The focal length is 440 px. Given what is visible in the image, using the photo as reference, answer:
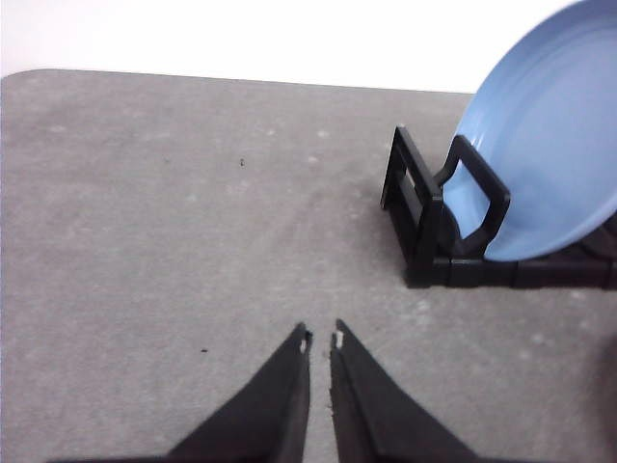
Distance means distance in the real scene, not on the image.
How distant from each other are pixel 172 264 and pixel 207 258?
0.03m

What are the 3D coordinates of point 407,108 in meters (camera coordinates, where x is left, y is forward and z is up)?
(-0.127, 0.648, 0.181)

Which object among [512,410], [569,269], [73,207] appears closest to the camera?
[512,410]

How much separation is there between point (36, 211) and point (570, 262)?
0.43 metres

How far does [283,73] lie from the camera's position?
69.7 cm

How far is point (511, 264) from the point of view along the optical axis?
1.052ft

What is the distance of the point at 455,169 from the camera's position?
0.38m

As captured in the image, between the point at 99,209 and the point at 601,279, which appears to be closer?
the point at 601,279

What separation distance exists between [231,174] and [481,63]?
1.575ft

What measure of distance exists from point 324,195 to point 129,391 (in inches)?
9.75

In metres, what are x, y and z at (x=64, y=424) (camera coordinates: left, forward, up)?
(0.130, 0.222, -0.098)

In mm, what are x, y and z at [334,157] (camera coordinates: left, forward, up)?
(-15, 496, 83)

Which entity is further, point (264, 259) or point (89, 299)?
point (264, 259)

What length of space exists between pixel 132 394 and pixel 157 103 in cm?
44.7

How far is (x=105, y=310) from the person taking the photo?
0.28 meters

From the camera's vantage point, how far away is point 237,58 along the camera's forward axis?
681 millimetres

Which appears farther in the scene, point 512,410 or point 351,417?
point 512,410

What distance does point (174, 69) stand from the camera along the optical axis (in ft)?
2.25

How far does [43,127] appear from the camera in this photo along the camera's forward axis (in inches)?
19.68

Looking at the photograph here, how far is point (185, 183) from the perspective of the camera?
42.4cm

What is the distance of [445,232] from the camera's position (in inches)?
13.69

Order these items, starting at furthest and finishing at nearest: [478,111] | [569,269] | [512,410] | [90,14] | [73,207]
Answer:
[90,14]
[478,111]
[73,207]
[569,269]
[512,410]

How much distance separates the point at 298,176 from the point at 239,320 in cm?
20.6
